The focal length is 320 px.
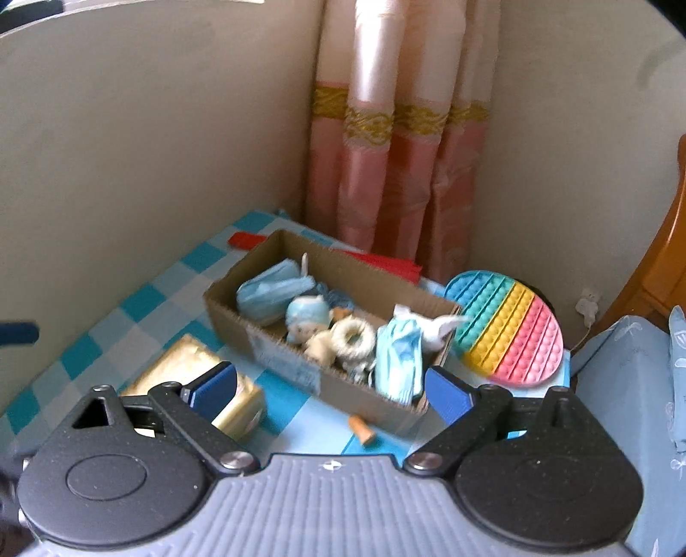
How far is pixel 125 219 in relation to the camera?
0.320m

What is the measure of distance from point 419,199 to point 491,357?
1.127ft

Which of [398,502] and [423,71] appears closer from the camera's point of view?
[398,502]

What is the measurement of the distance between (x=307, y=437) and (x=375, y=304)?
0.559 ft

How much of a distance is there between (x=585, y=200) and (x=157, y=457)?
44.17 inches

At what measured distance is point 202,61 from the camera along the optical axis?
293 millimetres

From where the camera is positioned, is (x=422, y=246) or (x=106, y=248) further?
(x=422, y=246)

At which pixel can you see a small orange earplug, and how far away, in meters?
(362, 431), 0.269 meters

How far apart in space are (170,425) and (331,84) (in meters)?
0.564

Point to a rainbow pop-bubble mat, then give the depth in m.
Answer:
(510,326), 0.382 m

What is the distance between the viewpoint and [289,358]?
273 mm

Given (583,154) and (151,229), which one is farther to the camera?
(583,154)

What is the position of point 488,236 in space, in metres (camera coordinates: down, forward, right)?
(-0.199, 1.005, 0.543)

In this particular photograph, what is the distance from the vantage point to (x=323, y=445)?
0.268 m

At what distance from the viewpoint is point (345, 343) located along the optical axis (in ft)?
0.990

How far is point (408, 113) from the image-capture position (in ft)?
1.514

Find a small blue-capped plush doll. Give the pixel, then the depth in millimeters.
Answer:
[307, 317], 317 millimeters

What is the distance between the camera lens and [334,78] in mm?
459

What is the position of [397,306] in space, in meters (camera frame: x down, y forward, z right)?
(0.015, 0.353, 0.073)

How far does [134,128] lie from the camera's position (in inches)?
10.70

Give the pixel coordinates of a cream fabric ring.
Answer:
(354, 339)
